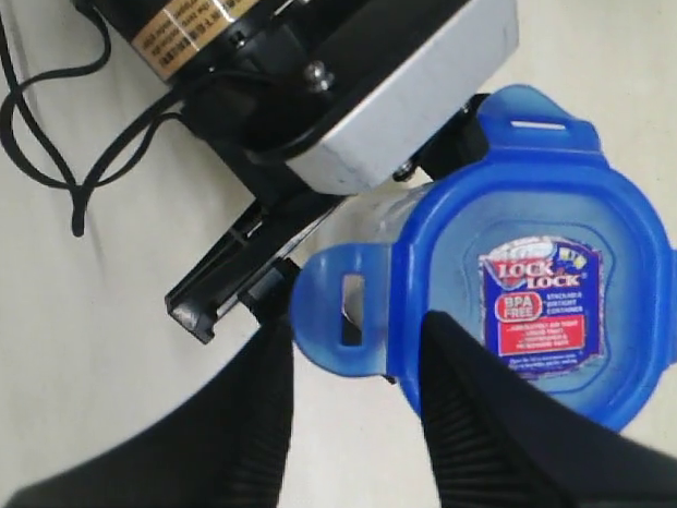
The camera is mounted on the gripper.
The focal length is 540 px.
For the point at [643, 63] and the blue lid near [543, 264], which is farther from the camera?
point at [643, 63]
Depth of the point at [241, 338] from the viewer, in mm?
303
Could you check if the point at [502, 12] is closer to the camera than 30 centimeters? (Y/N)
Y
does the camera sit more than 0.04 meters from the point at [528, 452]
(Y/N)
Y
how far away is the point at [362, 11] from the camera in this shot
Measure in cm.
15.2
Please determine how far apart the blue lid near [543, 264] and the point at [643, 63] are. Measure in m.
0.290
